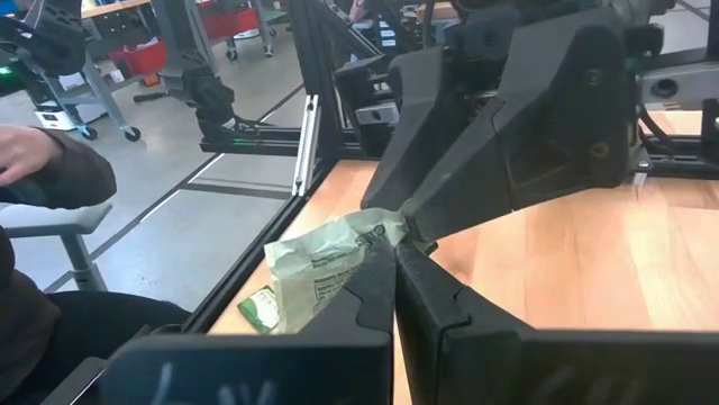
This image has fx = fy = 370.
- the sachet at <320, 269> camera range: 99 mm
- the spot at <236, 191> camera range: 2304 mm
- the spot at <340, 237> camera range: 99 mm
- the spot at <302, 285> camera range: 99 mm
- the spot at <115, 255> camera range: 1950 mm
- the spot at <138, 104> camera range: 4388 mm
